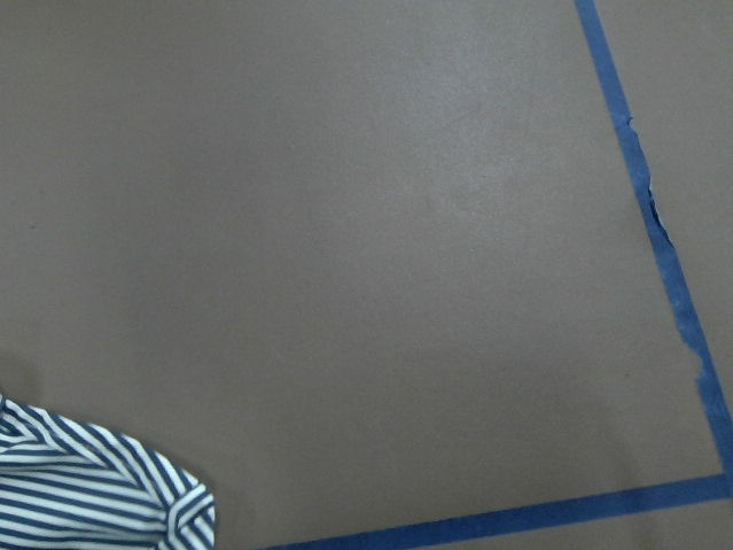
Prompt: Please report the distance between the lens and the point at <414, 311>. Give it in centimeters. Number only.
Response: 26.4

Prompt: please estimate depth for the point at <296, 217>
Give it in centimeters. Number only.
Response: 28.4

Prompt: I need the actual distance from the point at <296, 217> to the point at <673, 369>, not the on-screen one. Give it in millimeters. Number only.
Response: 198

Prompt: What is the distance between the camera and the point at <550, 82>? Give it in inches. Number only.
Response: 11.3

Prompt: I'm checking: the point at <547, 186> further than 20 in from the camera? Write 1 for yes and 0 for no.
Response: 0

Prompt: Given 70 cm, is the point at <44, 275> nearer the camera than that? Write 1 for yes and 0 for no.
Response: 1

